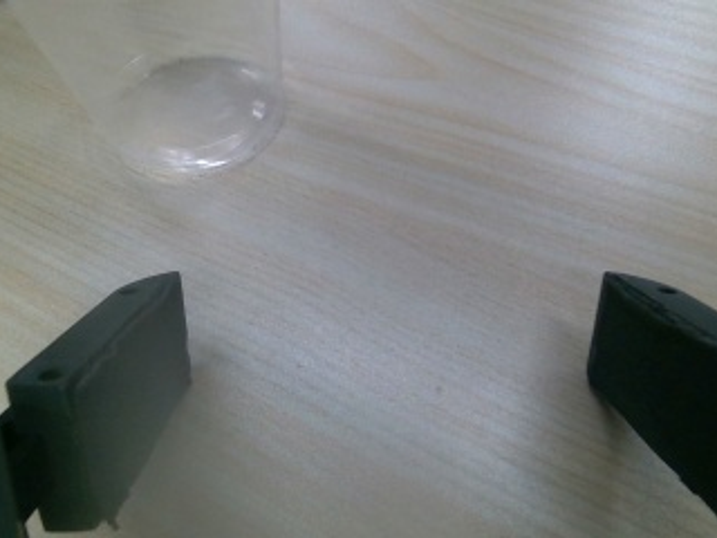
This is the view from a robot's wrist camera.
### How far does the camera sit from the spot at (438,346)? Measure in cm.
About 10.7 centimeters.

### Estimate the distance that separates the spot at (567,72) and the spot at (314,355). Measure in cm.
About 11.5 centimeters.

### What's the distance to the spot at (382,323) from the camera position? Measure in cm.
About 10.9 centimeters.

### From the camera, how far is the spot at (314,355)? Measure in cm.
About 10.5 centimeters.

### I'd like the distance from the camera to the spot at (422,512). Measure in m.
About 0.091 meters.

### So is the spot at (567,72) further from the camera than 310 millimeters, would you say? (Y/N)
N.

